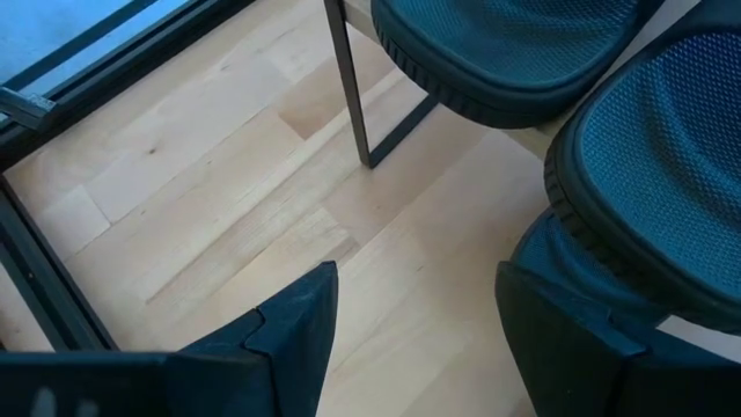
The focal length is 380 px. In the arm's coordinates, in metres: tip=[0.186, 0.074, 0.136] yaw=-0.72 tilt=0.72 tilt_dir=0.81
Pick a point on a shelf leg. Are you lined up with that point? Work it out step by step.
Shelf leg: at (346, 80)
Spot straight below the gripper: (383, 320)
Error right in the image ≈ -0.022 m
Error up in the image ≈ 0.110 m
Image right, in the arm's axes = (cos(yaw), sin(yaw)) = (cos(-0.72), sin(-0.72)) = (0.752, -0.659)
Image up, in the arm's axes = (-sin(yaw), cos(yaw)) = (0.659, 0.752)
Move = error right · image right + error up · image up = -0.022 · (0.752, -0.659) + 0.110 · (0.659, 0.752) = (0.056, 0.097) m
Target = tip + move = (0.186, 0.074) + (0.056, 0.097) = (0.242, 0.171) m
Distance to move = √(0.056² + 0.097²) = 0.112 m
Lined up (within 0.02 m)? 0.112 ≥ 0.02, so no
